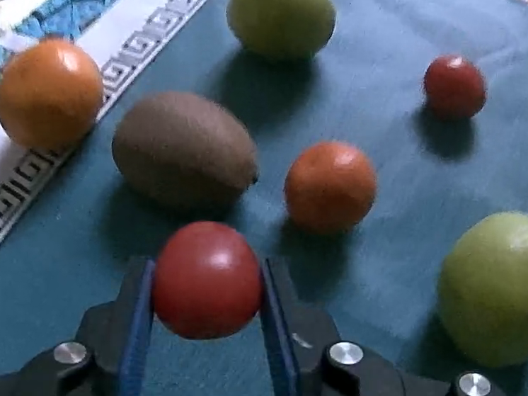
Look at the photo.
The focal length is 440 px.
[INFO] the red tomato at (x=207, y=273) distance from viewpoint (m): 0.10
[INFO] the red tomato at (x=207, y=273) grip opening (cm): 3
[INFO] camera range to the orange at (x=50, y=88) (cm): 19
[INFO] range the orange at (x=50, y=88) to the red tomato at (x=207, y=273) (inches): 5
